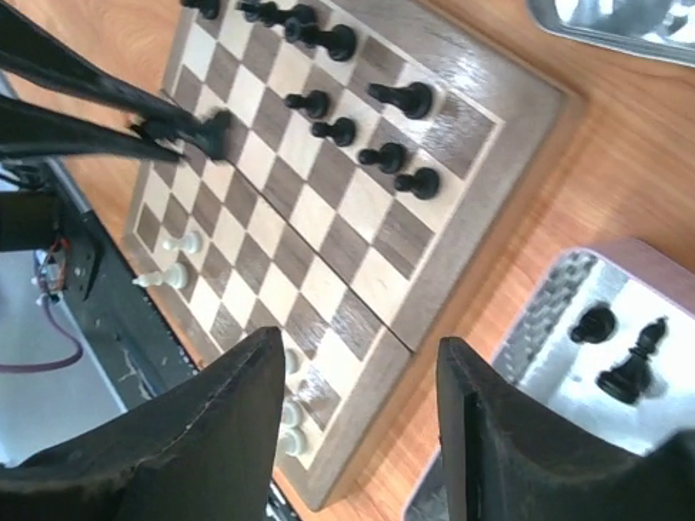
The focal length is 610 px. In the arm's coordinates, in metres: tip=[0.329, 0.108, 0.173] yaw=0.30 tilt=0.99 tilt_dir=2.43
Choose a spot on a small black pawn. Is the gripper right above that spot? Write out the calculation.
Small black pawn: pixel (420, 181)
Where the gripper would land: (597, 285)
Error right in the picture ≈ -0.074 m
Error up in the picture ≈ 0.047 m
Picture right, in the arm's axes = (cos(yaw), sin(yaw)) = (cos(0.30), sin(0.30)) = (0.955, 0.296)
Picture up, in the arm's axes = (-sin(yaw), cos(yaw)) = (-0.296, 0.955)
Move = error right · picture right + error up · picture up = -0.074 · (0.955, 0.296) + 0.047 · (-0.296, 0.955) = (-0.085, 0.023) m
Target = tip + move = (0.329, 0.108) + (-0.085, 0.023) = (0.244, 0.131) m
Distance to move = √((-0.085)² + 0.023²) = 0.088 m
Lined up (within 0.02 m)? 0.088 ≥ 0.02, so no
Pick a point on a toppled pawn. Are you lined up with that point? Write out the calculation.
Toppled pawn: pixel (411, 99)
Where the gripper would land: (597, 285)
Error right in the picture ≈ -0.074 m
Error up in the picture ≈ 0.085 m
Picture right, in the arm's axes = (cos(yaw), sin(yaw)) = (cos(0.30), sin(0.30)) = (0.955, 0.296)
Picture up, in the arm's axes = (-sin(yaw), cos(yaw)) = (-0.296, 0.955)
Move = error right · picture right + error up · picture up = -0.074 · (0.955, 0.296) + 0.085 · (-0.296, 0.955) = (-0.096, 0.059) m
Target = tip + move = (0.329, 0.108) + (-0.096, 0.059) = (0.233, 0.167) m
Distance to move = √((-0.096)² + 0.059²) = 0.113 m
Lined up (within 0.02 m)? 0.113 ≥ 0.02, so no
